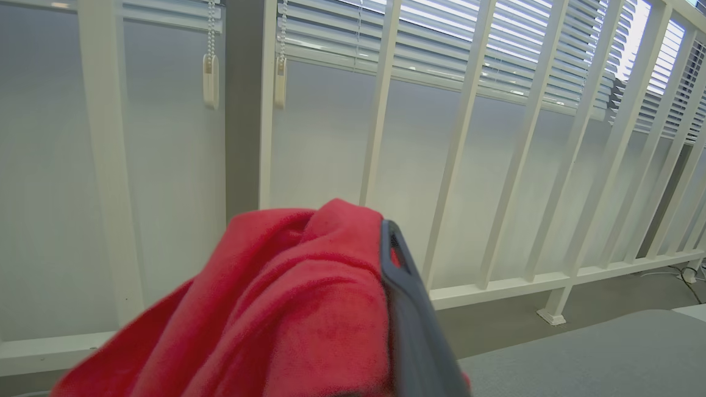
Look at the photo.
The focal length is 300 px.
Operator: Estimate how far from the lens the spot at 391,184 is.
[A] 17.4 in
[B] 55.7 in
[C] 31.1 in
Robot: C
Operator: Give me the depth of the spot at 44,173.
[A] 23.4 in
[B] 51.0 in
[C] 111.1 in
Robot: A
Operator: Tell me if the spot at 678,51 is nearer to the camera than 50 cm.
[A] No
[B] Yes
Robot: A
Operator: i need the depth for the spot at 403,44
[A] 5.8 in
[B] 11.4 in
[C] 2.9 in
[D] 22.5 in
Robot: D
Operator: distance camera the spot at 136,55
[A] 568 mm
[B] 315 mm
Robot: A
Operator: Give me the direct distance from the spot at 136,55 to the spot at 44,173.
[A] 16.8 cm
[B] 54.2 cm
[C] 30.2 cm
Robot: C
